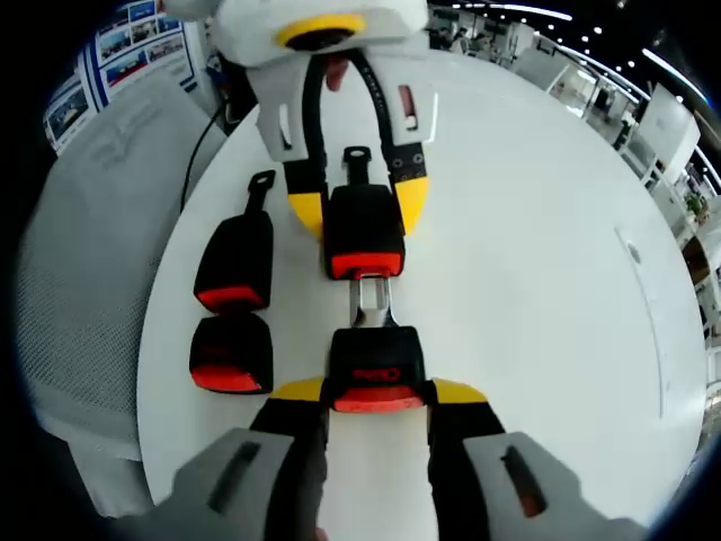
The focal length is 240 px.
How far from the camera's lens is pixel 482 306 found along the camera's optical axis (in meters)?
0.153

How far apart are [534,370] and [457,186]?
178 millimetres

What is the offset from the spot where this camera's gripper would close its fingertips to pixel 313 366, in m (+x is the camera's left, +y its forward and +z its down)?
(0.037, 0.009, -0.007)

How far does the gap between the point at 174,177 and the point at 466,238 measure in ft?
1.149

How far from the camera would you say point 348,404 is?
10.1cm

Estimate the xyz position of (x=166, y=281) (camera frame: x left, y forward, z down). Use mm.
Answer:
(188, 163, 5)

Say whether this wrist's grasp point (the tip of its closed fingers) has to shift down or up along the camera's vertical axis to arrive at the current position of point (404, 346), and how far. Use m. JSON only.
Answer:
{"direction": "up", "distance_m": 0.025}

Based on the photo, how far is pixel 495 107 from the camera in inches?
14.19

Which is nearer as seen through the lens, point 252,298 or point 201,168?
point 252,298

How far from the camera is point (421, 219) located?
190 mm

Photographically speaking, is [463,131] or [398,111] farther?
[463,131]

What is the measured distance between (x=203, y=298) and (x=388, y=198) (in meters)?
0.144

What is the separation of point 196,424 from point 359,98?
1.593 feet

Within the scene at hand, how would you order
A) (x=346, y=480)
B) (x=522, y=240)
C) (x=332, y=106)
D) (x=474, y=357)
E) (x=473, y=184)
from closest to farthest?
(x=346, y=480), (x=474, y=357), (x=522, y=240), (x=473, y=184), (x=332, y=106)

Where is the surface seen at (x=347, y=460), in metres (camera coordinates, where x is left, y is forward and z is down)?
(0.012, 0.107, 0.106)

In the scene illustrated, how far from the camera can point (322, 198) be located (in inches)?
5.71

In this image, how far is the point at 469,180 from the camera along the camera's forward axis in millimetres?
218

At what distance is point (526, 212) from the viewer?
20.0 centimetres

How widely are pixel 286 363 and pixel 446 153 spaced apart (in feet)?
0.872

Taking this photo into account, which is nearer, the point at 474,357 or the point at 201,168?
the point at 474,357

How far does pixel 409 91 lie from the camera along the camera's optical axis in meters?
0.100

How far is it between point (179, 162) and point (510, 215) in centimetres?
40.4

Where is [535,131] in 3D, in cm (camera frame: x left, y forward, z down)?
(-33.4, 32.2, -28.8)

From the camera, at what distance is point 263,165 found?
23.5 cm

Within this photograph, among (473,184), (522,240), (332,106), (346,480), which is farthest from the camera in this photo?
(332,106)

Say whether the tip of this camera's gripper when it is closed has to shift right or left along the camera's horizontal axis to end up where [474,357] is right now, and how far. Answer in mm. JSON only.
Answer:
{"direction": "right", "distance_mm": 64}

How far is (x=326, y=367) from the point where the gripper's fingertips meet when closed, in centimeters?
3.1
